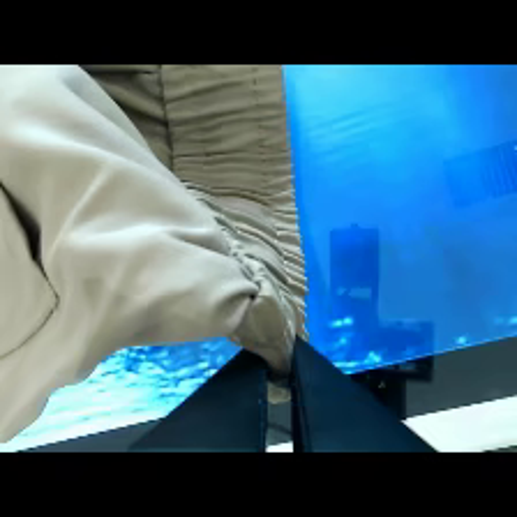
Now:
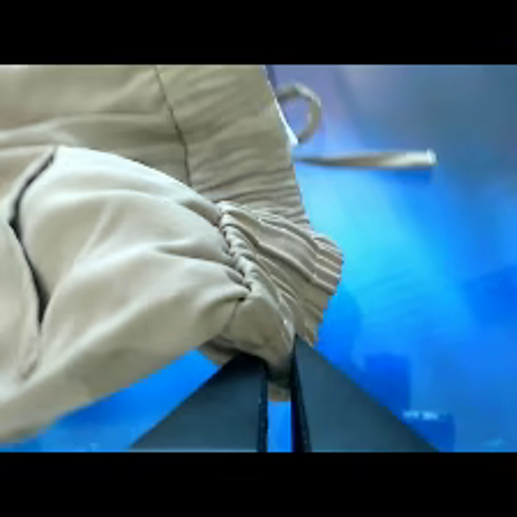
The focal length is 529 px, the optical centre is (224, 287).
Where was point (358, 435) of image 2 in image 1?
on the gripper
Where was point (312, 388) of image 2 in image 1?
on the gripper
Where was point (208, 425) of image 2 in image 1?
on the gripper
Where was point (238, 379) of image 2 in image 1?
on the gripper
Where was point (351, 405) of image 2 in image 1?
on the gripper
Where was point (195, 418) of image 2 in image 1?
on the gripper
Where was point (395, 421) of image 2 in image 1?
on the gripper
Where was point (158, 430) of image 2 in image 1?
on the gripper
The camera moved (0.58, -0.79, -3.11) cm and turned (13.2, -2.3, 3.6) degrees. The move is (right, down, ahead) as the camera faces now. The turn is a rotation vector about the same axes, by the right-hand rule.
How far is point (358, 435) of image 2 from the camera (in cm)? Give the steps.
Same point in image 1: it moves with the camera, so can't triangulate
Estimated depth ≈ 10.3 cm
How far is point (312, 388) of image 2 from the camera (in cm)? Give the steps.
Same point in image 1: it moves with the camera, so can't triangulate
Estimated depth ≈ 12.6 cm
